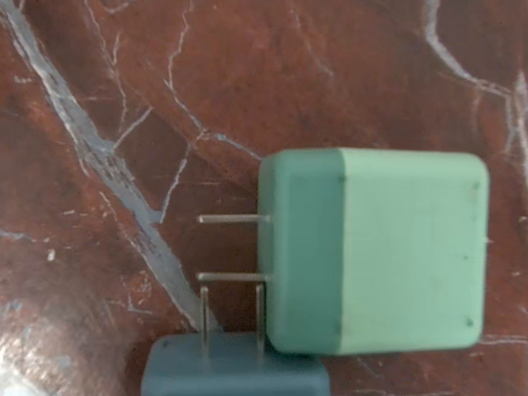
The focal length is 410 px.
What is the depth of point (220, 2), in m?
0.106
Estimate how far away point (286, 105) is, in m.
0.108
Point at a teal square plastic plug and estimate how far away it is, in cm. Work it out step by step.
Position in the image: (371, 229)
Opposite edges: (373, 150), (373, 352)
Span in pixels = 352 - 150 = 202 px
Real span ≈ 4.0 cm
Distance from the camera = focal length * real span / span in pixels = 410 * 4.0 / 202 = 8.1 cm
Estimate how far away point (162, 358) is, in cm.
9.6
